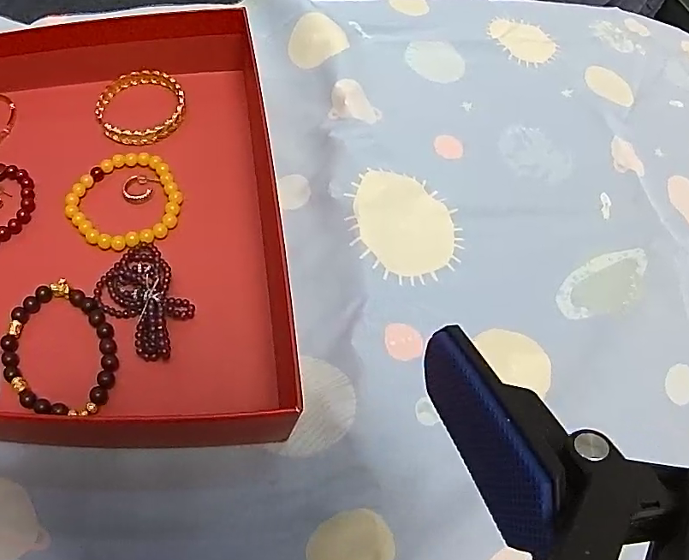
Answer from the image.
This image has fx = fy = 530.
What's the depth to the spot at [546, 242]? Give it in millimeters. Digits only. 291
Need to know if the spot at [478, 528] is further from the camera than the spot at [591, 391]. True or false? False
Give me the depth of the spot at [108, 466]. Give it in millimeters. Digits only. 197
